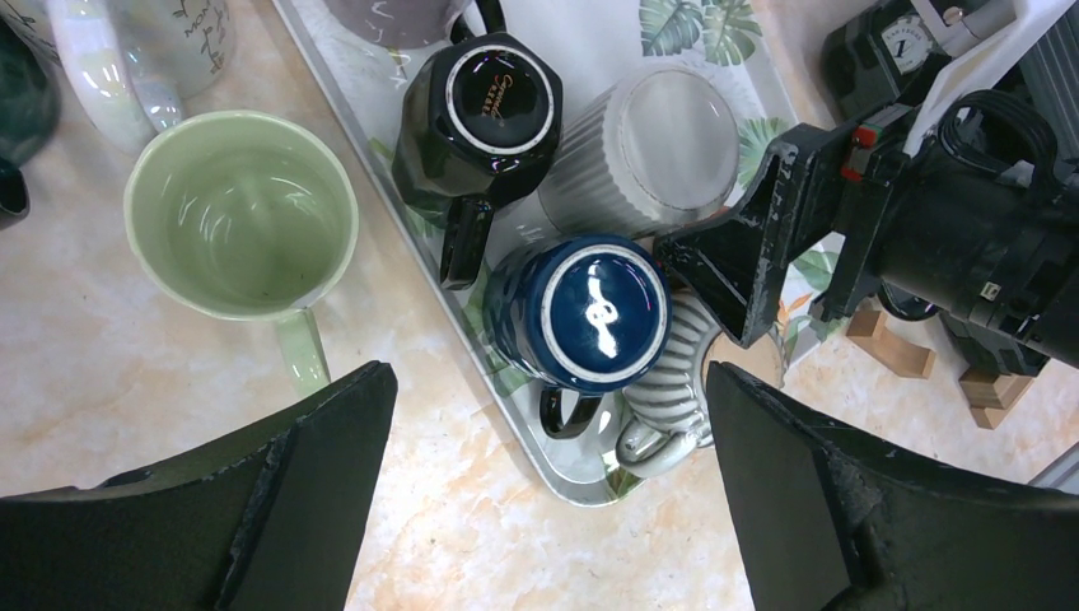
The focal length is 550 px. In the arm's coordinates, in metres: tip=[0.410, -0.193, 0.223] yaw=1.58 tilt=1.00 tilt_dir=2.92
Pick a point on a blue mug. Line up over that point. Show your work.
Blue mug: at (578, 293)
Spot straight below the gripper: (435, 364)
Error right in the picture ≈ 0.055 m
Error up in the picture ≈ 0.037 m
Picture right, in the arm's axes = (cos(yaw), sin(yaw)) = (cos(1.58), sin(1.58)) = (-0.009, 1.000)
Picture up, in the arm's axes = (-sin(yaw), cos(yaw)) = (-1.000, -0.009)
Move = error right × picture right + error up × picture up = 0.055 × (-0.009, 1.000) + 0.037 × (-1.000, -0.009) = (-0.037, 0.055) m
New position = tip + move = (0.410, -0.193) + (-0.037, 0.055) = (0.373, -0.138) m
Length of the move = √((-0.037)² + 0.055²) = 0.066 m
Already lined up (within 0.02 m)? 0.066 ≥ 0.02, so no
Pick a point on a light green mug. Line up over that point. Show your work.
Light green mug: at (241, 215)
Spot straight below the gripper: (435, 364)
Error right in the picture ≈ -0.109 m
Error up in the picture ≈ 0.081 m
Picture right, in the arm's axes = (cos(yaw), sin(yaw)) = (cos(1.58), sin(1.58)) = (-0.009, 1.000)
Picture up, in the arm's axes = (-sin(yaw), cos(yaw)) = (-1.000, -0.009)
Move = error right × picture right + error up × picture up = -0.109 × (-0.009, 1.000) + 0.081 × (-1.000, -0.009) = (-0.080, -0.110) m
New position = tip + move = (0.410, -0.193) + (-0.080, -0.110) = (0.330, -0.303) m
Length of the move = √((-0.080)² + (-0.110)²) = 0.136 m
Already lined up (within 0.02 m)? 0.136 ≥ 0.02, so no
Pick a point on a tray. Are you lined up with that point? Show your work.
Tray: at (593, 50)
Spot straight below the gripper: (435, 364)
Error right in the picture ≈ 0.098 m
Error up in the picture ≈ 0.213 m
Picture right, in the arm's axes = (cos(yaw), sin(yaw)) = (cos(1.58), sin(1.58)) = (-0.009, 1.000)
Picture up, in the arm's axes = (-sin(yaw), cos(yaw)) = (-1.000, -0.009)
Move = error right × picture right + error up × picture up = 0.098 × (-0.009, 1.000) + 0.213 × (-1.000, -0.009) = (-0.214, 0.096) m
New position = tip + move = (0.410, -0.193) + (-0.214, 0.096) = (0.196, -0.097) m
Length of the move = √((-0.214)² + 0.096²) = 0.235 m
Lined up (within 0.02 m)? 0.235 ≥ 0.02, so no
